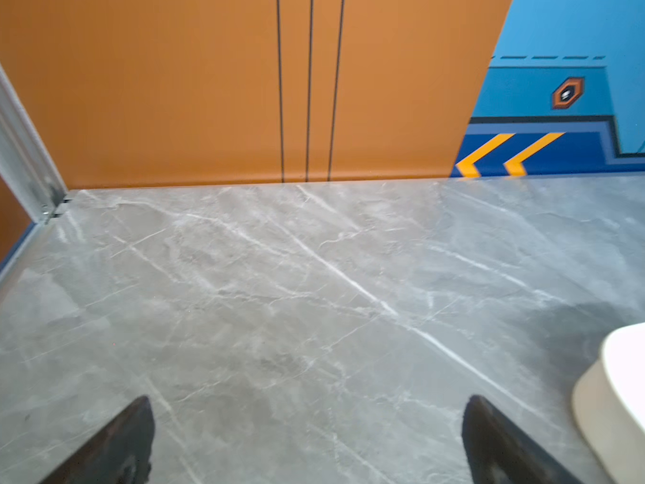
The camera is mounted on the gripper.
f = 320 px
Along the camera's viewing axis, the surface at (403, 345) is 30.7cm out.
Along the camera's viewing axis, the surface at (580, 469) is 24.5cm out.
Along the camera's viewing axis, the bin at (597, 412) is 24.0cm out.
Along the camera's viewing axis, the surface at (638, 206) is 47.8cm out.
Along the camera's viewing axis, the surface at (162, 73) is 38.9cm out.
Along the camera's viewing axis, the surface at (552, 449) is 25.3cm out.
